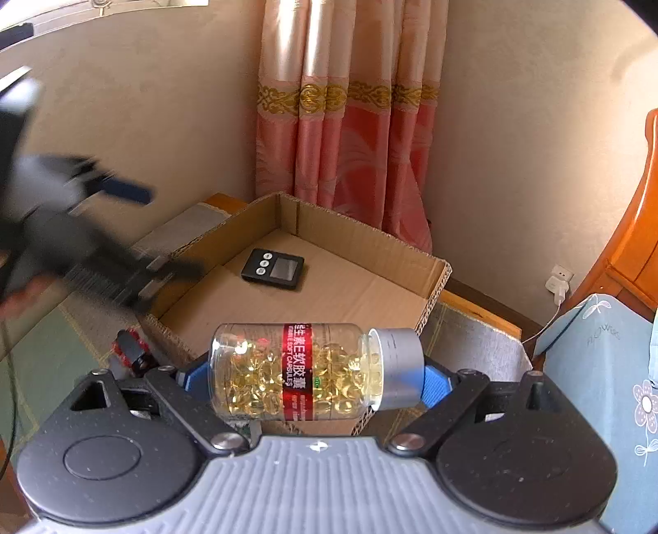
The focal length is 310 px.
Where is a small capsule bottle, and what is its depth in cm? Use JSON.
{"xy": [298, 371], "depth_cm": 10.6}
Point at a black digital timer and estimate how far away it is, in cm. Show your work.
Location: (270, 268)
Edge pixels: (246, 263), (300, 274)
Size in pixels = √((300 - 246)² + (274 - 263)²) = 55 px
True size ≈ 7.1 cm
Distance = focal length · true size / size in pixels = 310 · 7.1 / 55 = 40.0 cm
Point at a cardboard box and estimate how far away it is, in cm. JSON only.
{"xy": [362, 277], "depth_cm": 39.7}
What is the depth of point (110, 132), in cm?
31.7
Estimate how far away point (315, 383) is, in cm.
10.5
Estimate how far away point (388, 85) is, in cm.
51.2
